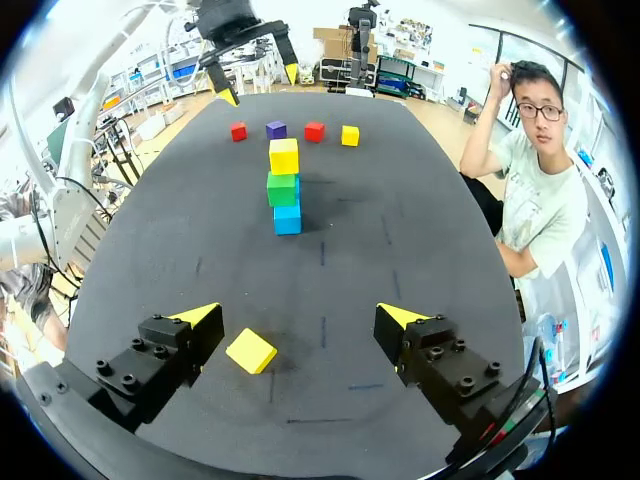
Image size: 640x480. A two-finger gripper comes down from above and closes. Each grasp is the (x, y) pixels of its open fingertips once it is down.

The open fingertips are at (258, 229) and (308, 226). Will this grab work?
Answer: No

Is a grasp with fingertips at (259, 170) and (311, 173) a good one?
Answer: Yes

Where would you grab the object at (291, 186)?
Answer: [[254, 177], [313, 173]]

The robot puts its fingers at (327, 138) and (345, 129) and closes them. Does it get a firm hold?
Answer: No

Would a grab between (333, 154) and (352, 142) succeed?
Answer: No

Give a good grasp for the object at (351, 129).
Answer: [[332, 141], [366, 138]]

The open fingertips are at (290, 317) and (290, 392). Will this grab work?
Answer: No

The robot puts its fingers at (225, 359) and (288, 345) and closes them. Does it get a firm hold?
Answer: Yes

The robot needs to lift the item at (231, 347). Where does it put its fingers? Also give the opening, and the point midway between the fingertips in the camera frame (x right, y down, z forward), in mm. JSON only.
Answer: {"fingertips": [[234, 335], [279, 370]], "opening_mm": 54, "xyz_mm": [-47, 109, 166]}

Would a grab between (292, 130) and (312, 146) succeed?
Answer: No

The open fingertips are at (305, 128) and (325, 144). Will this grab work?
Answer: Yes

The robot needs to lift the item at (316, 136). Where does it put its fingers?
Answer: [[302, 132], [328, 137]]

